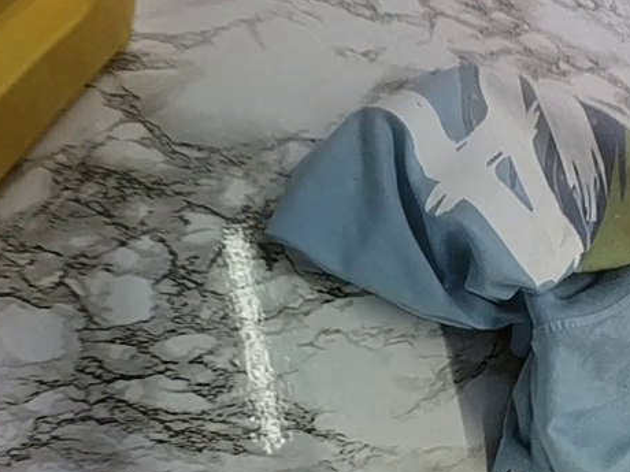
Input: Estimate the distance between the camera and the point at (58, 331).
Output: 16.6 centimetres.
Input: Give me the range from the camera to the point at (608, 215).
Output: 17.3 centimetres.
Input: How distant is the point at (122, 100) from the point at (58, 331)?
Output: 11.5 centimetres.
Input: What's the distance to the point at (139, 450) from the camera position?
Output: 15.8 centimetres.
Input: How far from the camera would you say the point at (122, 100) is?
Output: 21.0 centimetres.
Input: What's the depth to the point at (425, 103)?
Output: 19.5 centimetres.
Input: Less than 9 centimetres between the lens and the point at (585, 188)?
Output: No.
